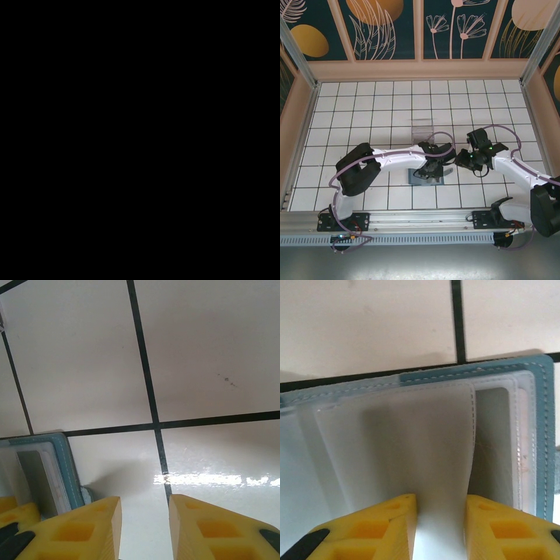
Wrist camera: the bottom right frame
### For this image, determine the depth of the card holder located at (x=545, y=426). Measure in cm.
8.9 centimeters

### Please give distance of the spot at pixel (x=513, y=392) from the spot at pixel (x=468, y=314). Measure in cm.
3.3 centimeters

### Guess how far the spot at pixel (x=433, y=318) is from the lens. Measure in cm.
8.2 centimeters

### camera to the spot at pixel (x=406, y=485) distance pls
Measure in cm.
9.2 centimeters

